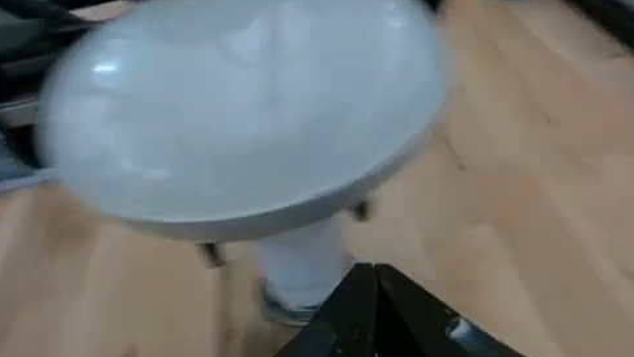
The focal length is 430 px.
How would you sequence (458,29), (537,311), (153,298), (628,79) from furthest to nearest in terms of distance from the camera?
(458,29)
(628,79)
(153,298)
(537,311)

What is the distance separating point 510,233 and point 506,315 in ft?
0.175

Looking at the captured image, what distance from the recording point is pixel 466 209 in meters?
0.261

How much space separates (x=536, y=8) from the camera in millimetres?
410

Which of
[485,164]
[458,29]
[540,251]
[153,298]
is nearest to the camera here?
[540,251]

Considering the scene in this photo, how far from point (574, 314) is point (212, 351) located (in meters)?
0.189

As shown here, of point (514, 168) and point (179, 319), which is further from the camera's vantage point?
point (514, 168)

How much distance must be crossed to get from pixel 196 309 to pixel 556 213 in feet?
0.723

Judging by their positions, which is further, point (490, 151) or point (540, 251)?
point (490, 151)

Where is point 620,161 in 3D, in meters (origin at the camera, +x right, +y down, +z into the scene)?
(0.196, -0.011, 0.266)

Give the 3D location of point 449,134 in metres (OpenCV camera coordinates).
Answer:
(0.097, -0.032, 0.311)

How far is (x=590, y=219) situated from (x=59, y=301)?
328 mm

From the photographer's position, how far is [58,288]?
275 mm

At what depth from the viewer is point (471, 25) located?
0.407 metres

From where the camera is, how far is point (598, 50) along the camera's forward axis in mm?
350

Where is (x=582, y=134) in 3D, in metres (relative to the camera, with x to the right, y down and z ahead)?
(0.184, -0.031, 0.288)

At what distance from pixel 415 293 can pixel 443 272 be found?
16.2 cm

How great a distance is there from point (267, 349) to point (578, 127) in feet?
0.842

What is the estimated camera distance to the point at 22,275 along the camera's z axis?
0.946ft

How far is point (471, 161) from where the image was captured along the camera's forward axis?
28.8cm

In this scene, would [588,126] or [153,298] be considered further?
[588,126]

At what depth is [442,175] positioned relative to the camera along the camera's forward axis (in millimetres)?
284

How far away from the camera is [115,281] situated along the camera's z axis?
0.270m
